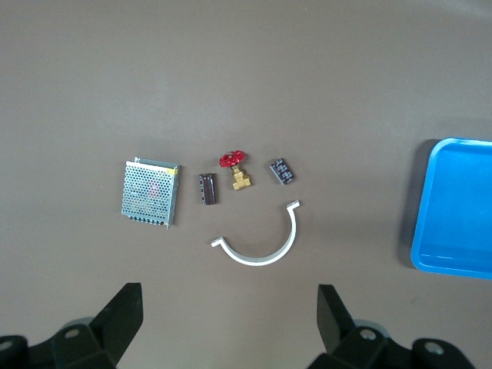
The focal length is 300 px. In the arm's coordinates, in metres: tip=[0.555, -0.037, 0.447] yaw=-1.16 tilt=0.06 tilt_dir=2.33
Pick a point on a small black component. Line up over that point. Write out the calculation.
Small black component: pixel (207, 187)
Spot straight below the gripper: (256, 193)
Error right in the picture: about -0.097 m
Error up in the picture: about 0.016 m
Picture right, in the arm's axes = (cos(yaw), sin(yaw)) = (cos(-1.16), sin(-1.16)) = (0.399, -0.917)
Picture up, in the arm's axes = (-sin(yaw), cos(yaw)) = (0.917, 0.399)
Move = error right * picture right + error up * picture up = -0.097 * (0.399, -0.917) + 0.016 * (0.917, 0.399) = (-0.024, 0.095) m
New position = tip + move = (0.555, -0.037) + (-0.024, 0.095) = (0.531, 0.058) m
Distance to move = sqrt((-0.024)^2 + 0.095^2) = 0.098 m
Lined up before moving (within 0.02 m)? 0.098 >= 0.02, so no
